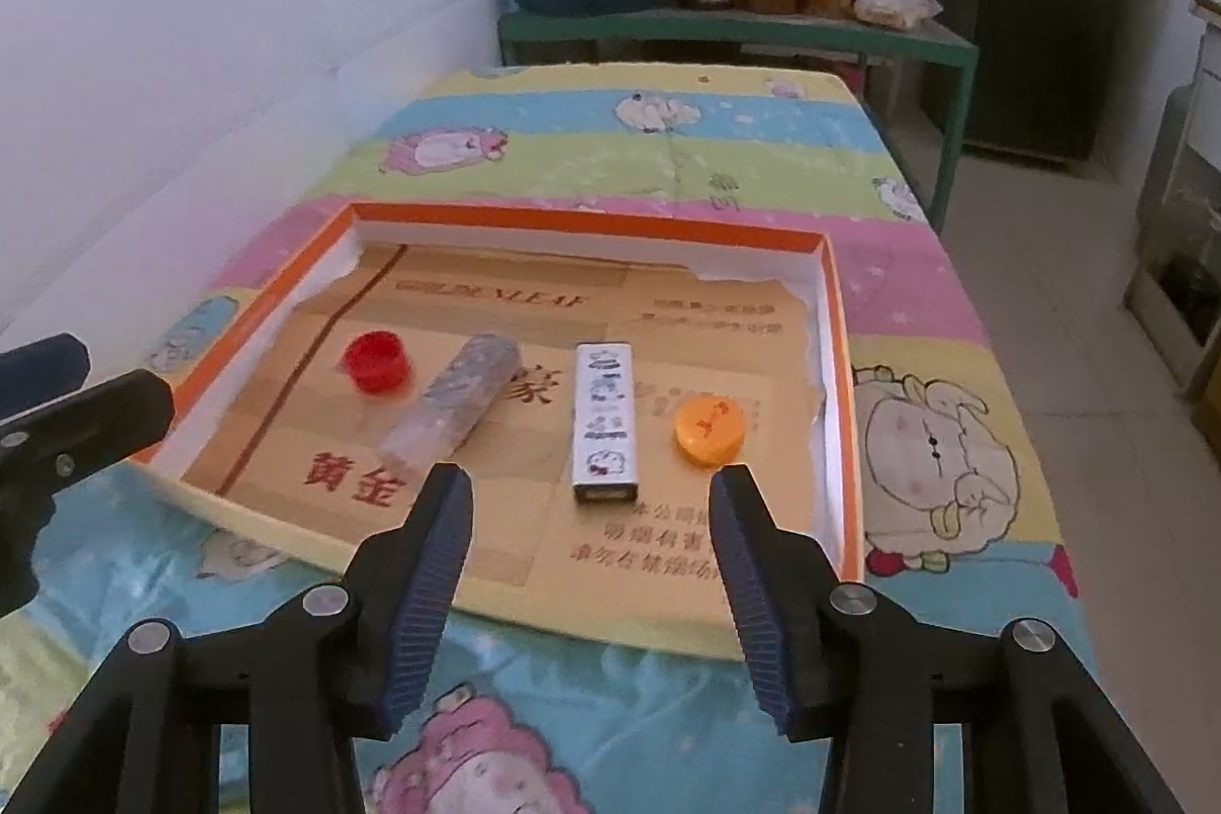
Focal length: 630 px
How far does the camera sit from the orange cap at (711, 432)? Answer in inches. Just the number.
9.7
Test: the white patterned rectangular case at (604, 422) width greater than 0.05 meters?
no
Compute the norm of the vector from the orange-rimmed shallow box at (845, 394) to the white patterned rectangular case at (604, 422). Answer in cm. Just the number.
9.9
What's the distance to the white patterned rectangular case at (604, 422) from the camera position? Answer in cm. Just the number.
25.2
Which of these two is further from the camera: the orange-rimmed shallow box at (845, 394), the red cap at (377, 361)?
red cap
